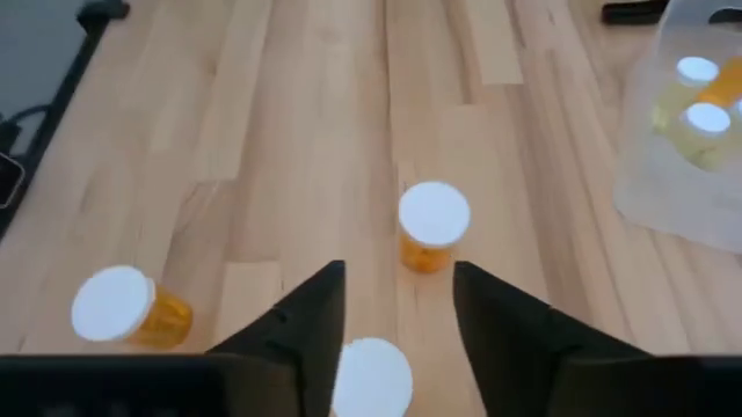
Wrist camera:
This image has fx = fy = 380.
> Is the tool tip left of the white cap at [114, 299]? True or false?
False
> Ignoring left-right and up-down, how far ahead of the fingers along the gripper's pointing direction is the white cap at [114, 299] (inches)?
4 inches
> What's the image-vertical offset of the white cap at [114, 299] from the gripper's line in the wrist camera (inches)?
Down 3 inches
